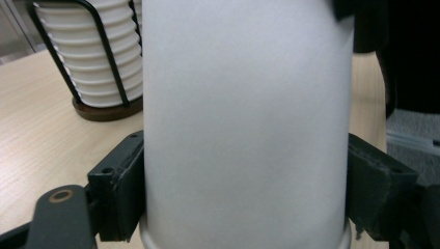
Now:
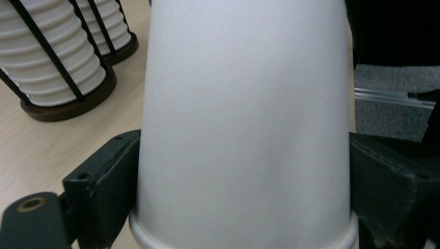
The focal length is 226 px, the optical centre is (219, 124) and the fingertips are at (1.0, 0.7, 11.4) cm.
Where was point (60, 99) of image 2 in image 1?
[108, 102]
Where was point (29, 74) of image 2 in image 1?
[87, 76]
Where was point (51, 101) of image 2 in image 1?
[100, 102]
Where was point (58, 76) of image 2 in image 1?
[112, 81]
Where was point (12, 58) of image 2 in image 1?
[78, 62]
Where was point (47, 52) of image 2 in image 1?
[109, 59]
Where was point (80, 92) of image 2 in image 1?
[126, 98]
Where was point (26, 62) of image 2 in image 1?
[88, 66]
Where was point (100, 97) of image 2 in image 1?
[141, 104]
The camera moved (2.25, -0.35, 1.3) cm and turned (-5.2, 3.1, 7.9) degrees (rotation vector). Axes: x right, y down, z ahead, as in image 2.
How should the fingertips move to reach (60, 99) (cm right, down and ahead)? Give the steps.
Same point in image 1: (108, 102)
Lens distortion: small
Corrected for the turn = (108, 102) rotated by (5.2, -3.1, -7.9) degrees = (88, 97)
Parallax in x = 88 - 60 = 28 px
Pixels from centre = 88 - 219 = -131 px
Depth = (focal length · move right - pixels from centre · move ahead) / parallax = (226 · 2.25 - (-131) · 1.3) / 28 = (508.5 - (-170.3)) / 28 = 678.8 / 28 = 24.2 cm
Right of the camera ≈ -17.2 cm
Down from the camera ≈ -2.8 cm
From the fingertips = (right, down, depth) - fingertips = (-17.2, -2.8, 24.2) - (1.0, 0.7, 11.4) = (-18.2, -3.5, 12.8) cm
Is that point where the fingertips would close? no
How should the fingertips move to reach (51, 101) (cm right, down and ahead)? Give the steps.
Same point in image 1: (100, 102)
Lens distortion: small
Corrected for the turn = (100, 102) rotated by (5.2, -3.1, -7.9) degrees = (79, 98)
Parallax in x = 79 - 51 = 28 px
Pixels from centre = 79 - 219 = -140 px
Depth = (focal length · move right - pixels from centre · move ahead) / parallax = (226 · 2.25 - (-140) · 1.3) / 28 = (508.5 - (-182)) / 28 = 690.5 / 28 = 24.7 cm
Right of the camera ≈ -18.7 cm
Down from the camera ≈ -2.6 cm
From the fingertips = (right, down, depth) - fingertips = (-18.7, -2.6, 24.7) - (1.0, 0.7, 11.4) = (-19.7, -3.3, 13.3) cm
Is that point where the fingertips would close? no
